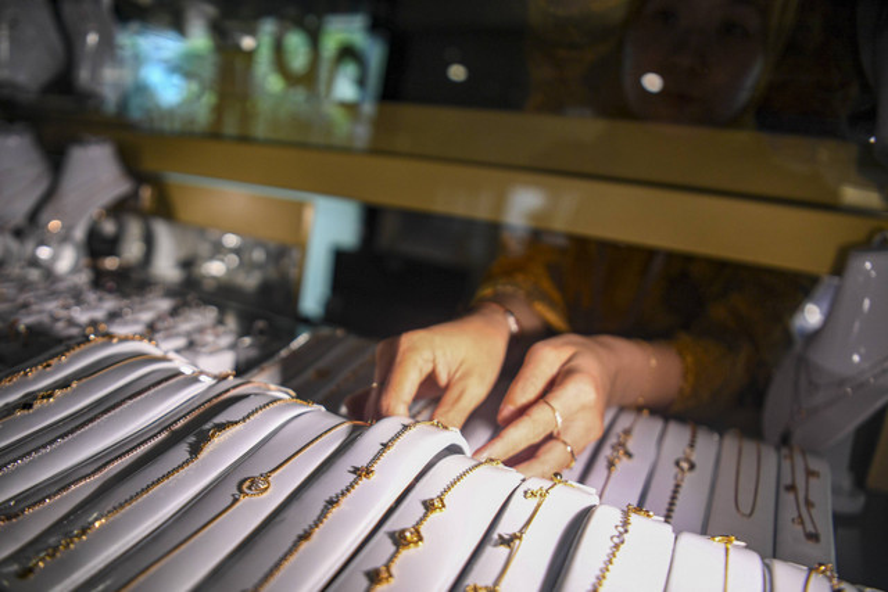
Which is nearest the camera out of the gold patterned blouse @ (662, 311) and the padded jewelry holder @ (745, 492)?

The padded jewelry holder.

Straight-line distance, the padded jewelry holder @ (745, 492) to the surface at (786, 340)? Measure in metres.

~0.152 m.

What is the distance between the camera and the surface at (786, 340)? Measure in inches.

~22.3 in.

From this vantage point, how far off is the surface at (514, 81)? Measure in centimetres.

~70.6 cm.

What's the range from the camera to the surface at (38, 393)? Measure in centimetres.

~44.7 cm.

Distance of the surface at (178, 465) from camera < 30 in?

Yes.

